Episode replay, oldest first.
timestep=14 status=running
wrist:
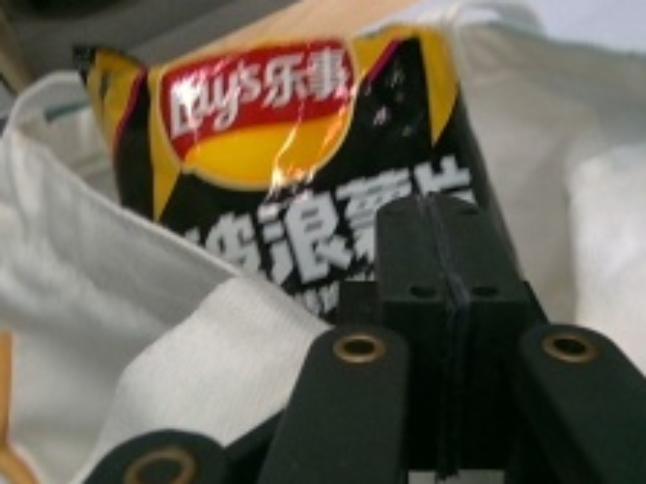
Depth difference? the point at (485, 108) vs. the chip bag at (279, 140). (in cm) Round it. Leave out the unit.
5
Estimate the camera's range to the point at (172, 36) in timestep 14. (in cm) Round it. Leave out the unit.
156
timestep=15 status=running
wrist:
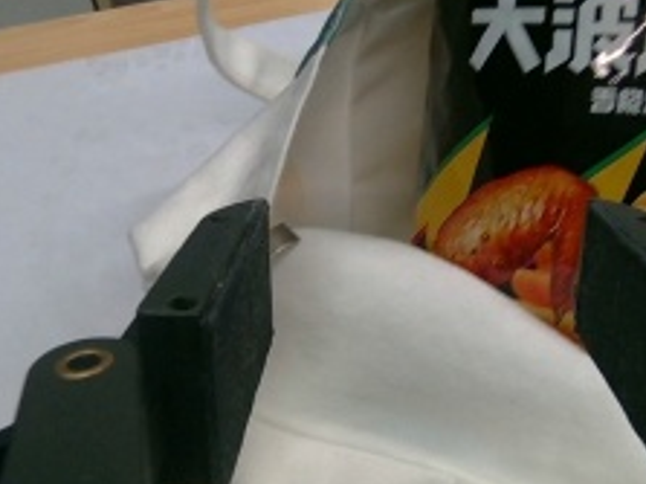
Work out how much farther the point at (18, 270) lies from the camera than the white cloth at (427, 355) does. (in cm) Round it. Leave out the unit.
11
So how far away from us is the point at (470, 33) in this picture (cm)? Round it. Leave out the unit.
17
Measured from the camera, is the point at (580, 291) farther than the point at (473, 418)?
nope
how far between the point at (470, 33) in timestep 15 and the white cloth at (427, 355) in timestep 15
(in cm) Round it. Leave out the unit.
9
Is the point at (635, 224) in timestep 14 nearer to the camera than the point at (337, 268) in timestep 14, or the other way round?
point at (337, 268) in timestep 14
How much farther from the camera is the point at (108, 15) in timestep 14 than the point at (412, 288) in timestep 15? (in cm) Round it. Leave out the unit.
150
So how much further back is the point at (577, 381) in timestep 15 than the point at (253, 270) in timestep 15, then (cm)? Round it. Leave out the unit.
7
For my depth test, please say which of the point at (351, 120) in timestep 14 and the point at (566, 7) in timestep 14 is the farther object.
point at (566, 7) in timestep 14
